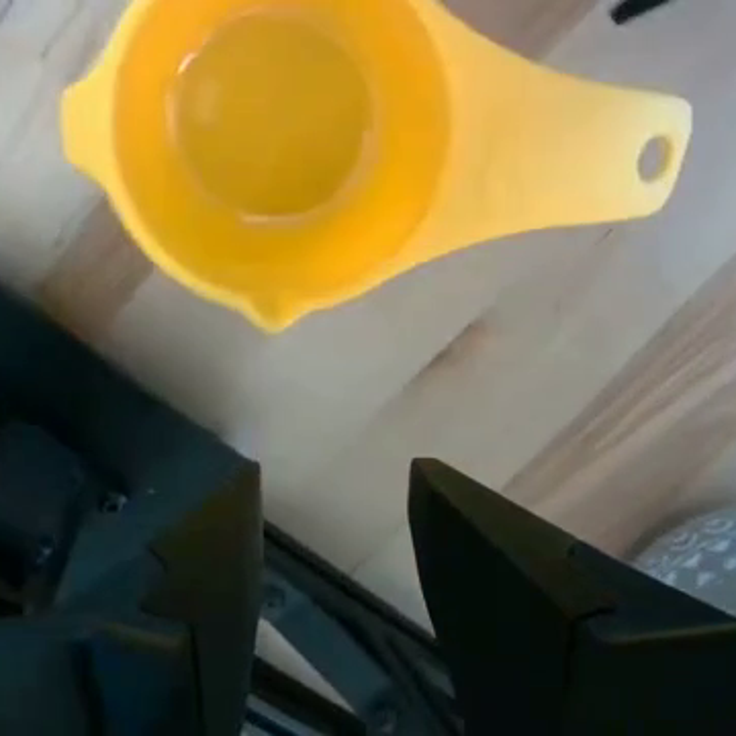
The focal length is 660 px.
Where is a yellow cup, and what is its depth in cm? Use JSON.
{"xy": [289, 142], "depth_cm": 18.4}
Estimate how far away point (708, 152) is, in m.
0.193
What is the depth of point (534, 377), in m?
0.224
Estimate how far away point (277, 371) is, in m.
0.220
